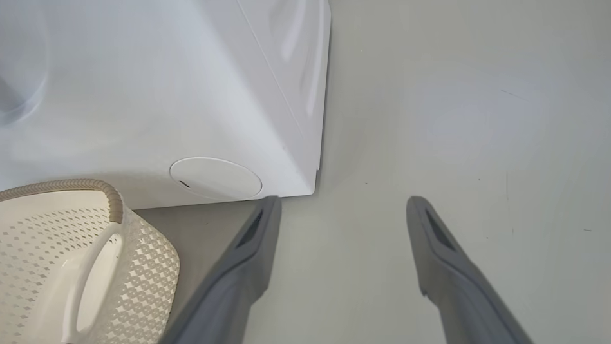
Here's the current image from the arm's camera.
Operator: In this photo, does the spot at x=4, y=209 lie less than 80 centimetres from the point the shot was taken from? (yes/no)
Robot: Yes
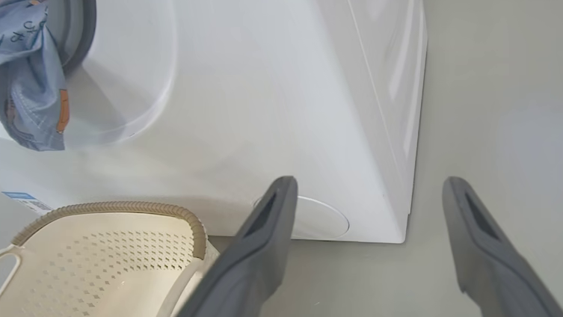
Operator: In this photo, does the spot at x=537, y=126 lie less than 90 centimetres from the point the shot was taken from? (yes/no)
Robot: Yes
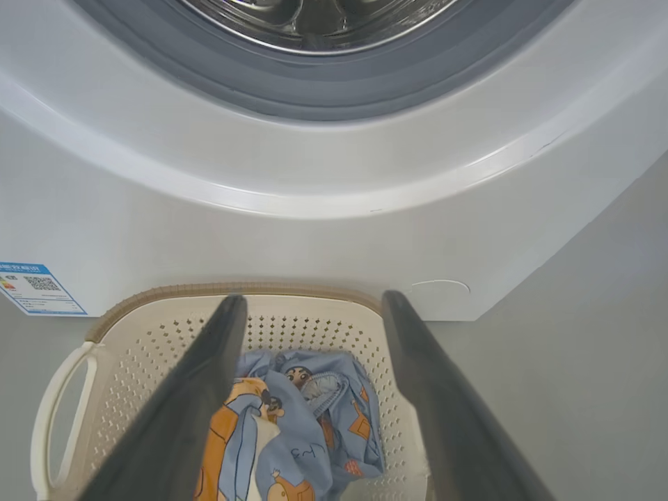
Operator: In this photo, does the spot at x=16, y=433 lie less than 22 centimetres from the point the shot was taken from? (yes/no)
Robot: No
